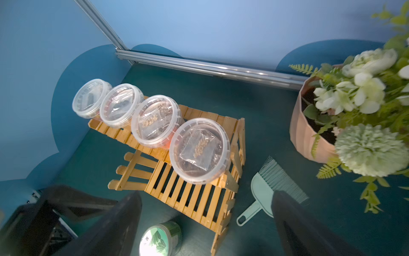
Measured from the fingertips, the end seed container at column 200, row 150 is 6.9 centimetres away.
